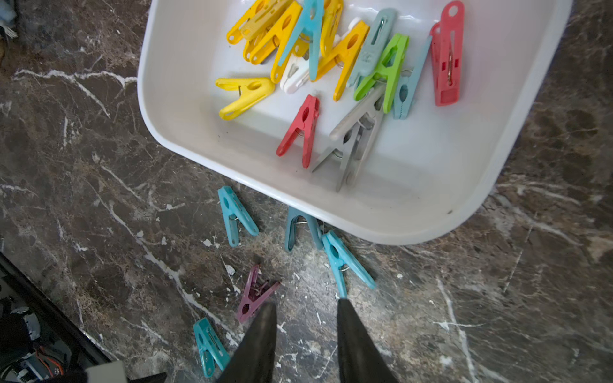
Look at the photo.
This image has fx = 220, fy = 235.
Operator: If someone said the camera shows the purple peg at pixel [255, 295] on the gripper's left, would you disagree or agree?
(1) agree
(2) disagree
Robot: (1)
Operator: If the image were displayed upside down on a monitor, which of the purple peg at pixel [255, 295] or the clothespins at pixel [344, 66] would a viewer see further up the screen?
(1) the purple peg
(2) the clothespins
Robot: (1)
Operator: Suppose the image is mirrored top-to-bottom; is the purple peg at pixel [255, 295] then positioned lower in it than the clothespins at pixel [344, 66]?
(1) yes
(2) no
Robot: (2)
